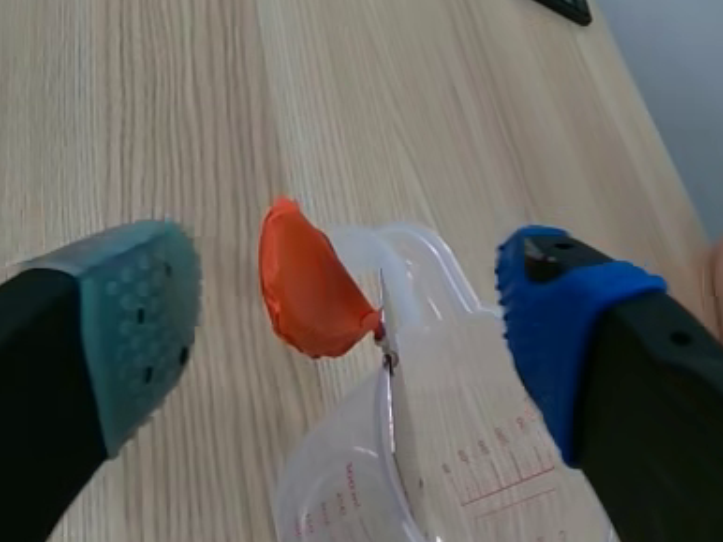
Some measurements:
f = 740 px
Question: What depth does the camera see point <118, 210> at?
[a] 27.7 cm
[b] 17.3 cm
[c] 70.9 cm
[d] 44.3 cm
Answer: [a] 27.7 cm

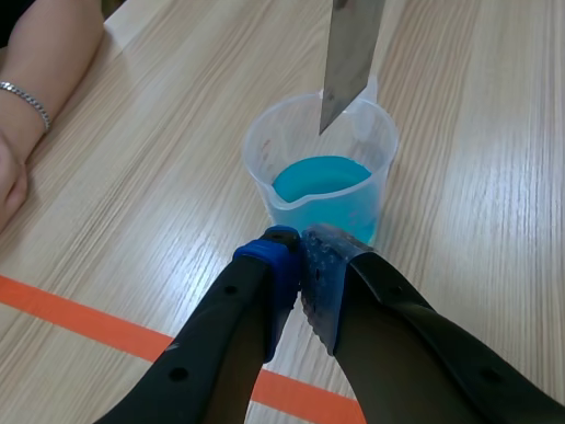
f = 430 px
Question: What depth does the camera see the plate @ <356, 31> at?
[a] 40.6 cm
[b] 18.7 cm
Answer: [b] 18.7 cm

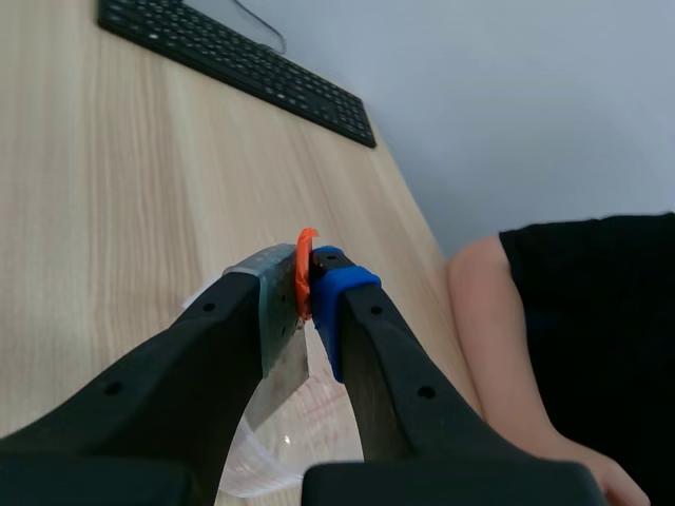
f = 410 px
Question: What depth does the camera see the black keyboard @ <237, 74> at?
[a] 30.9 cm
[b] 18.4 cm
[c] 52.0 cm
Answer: [c] 52.0 cm

